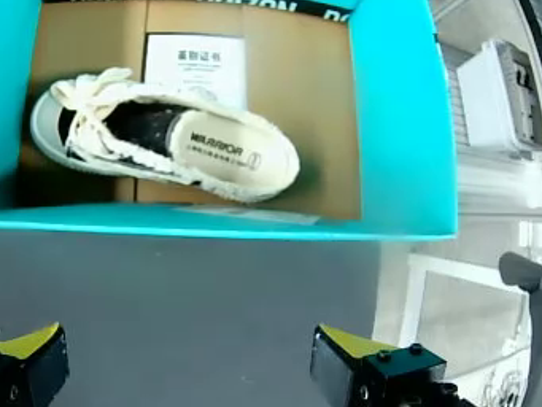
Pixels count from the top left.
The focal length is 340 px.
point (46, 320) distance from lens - 30 cm
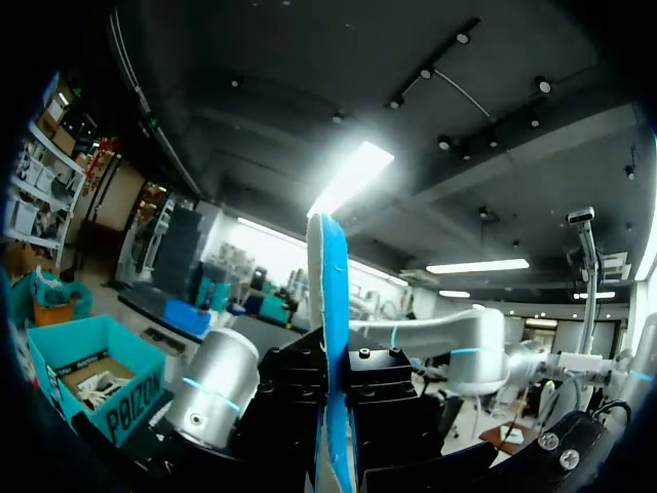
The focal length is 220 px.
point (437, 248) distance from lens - 378 cm
